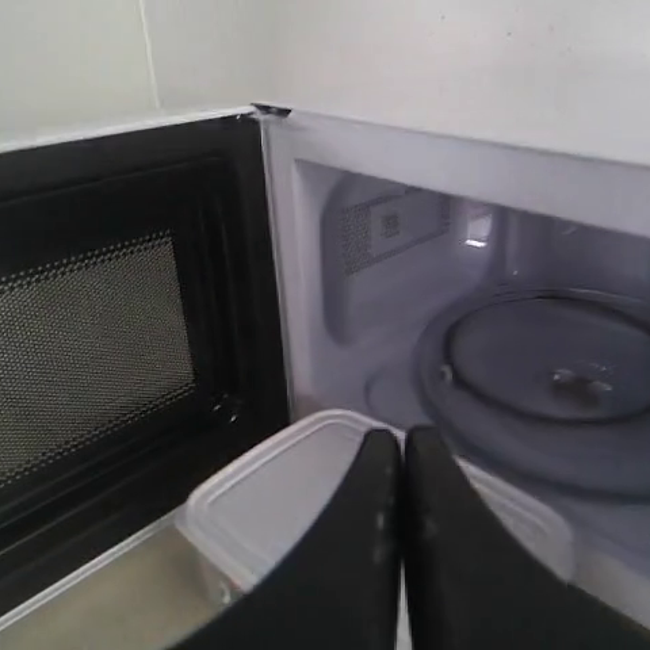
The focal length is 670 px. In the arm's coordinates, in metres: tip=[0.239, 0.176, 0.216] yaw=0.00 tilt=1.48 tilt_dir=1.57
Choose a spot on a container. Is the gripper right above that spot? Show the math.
Container: pixel (263, 501)
Spot straight below the gripper: below the picture
Error right in the picture ~ -0.069 m
Error up in the picture ~ 0.184 m
Picture right, in the arm's axes = (cos(yaw), sin(yaw)) = (cos(0.00), sin(0.00)) = (1.000, 0.000)
Picture up, in the arm's axes = (-sin(yaw), cos(yaw)) = (0.000, 1.000)
Move = error right * picture right + error up * picture up = -0.069 * (1.000, 0.000) + 0.184 * (0.000, 1.000) = (-0.069, 0.184) m
Goal = tip + move = (0.239, 0.176) + (-0.069, 0.184) = (0.170, 0.360) m
Length of the move = sqrt((-0.069)**2 + 0.184**2) = 0.197 m
Lined up (within 0.02 m)? 0.197 >= 0.02, so no
